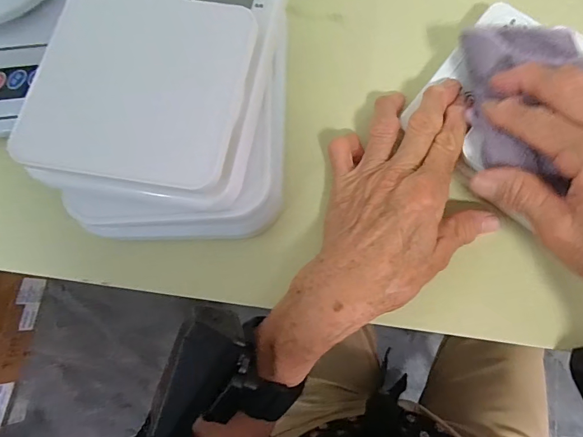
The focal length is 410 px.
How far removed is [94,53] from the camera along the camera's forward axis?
0.284 m

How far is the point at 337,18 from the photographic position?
13.24 inches

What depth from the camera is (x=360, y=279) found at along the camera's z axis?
0.235m

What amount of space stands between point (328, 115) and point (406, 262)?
0.451 feet

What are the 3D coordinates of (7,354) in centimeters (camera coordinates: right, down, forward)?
(-67.1, 32.7, 112.8)

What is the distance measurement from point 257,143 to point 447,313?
0.176 m

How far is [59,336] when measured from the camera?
1188 millimetres

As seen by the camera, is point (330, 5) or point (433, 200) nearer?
point (433, 200)

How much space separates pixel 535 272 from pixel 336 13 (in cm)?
25.8

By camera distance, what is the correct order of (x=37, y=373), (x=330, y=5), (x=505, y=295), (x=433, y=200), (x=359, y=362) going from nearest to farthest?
1. (x=433, y=200)
2. (x=505, y=295)
3. (x=330, y=5)
4. (x=359, y=362)
5. (x=37, y=373)

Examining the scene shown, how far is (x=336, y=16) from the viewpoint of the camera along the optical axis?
1.104ft

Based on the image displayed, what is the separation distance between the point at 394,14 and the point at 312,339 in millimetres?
265

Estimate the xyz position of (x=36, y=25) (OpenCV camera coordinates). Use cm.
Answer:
(-19.3, -15.1, 35.0)

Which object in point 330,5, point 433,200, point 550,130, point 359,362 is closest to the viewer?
point 550,130

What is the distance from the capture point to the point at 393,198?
24.4cm

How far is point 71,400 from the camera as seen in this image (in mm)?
1172

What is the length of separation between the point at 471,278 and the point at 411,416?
19.4 cm

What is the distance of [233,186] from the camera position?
0.854 feet

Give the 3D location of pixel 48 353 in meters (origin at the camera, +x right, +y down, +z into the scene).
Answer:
(-0.606, 0.344, 1.180)

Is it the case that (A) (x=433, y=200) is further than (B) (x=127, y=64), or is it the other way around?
(B) (x=127, y=64)

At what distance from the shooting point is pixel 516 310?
0.881ft

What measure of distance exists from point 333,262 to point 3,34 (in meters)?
0.307

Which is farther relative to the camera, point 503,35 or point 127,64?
point 127,64
